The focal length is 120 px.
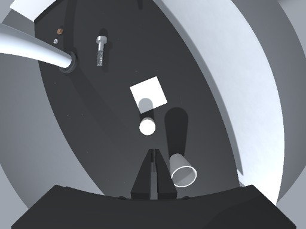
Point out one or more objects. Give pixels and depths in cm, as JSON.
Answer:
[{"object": "cup", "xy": [182, 174], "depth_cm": 38.2}, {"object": "tile", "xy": [148, 95], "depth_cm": 40.4}, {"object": "bolt", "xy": [101, 42], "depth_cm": 35.4}, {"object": "cylinder", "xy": [147, 126], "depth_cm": 36.8}]

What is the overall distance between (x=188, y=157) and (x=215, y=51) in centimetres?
55.5

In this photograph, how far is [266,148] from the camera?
0.453 metres

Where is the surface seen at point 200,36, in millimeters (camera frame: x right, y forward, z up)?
(276, 597, 460)

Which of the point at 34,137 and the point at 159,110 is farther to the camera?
the point at 34,137

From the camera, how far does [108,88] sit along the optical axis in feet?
1.314

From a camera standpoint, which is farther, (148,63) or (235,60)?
(235,60)

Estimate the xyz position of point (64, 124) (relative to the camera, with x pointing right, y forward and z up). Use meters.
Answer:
(-0.353, 0.410, -0.039)

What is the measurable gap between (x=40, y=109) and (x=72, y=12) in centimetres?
152.5

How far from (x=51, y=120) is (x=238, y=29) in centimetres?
193.6

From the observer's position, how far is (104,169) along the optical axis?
43.3 cm

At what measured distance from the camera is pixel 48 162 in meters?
1.308

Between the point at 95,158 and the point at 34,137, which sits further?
the point at 34,137

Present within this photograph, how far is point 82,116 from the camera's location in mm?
409

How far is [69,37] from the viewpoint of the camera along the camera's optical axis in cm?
37.0

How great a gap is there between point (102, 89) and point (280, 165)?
0.903 metres

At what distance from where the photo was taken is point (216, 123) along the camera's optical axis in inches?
16.66

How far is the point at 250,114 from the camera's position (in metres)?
0.518
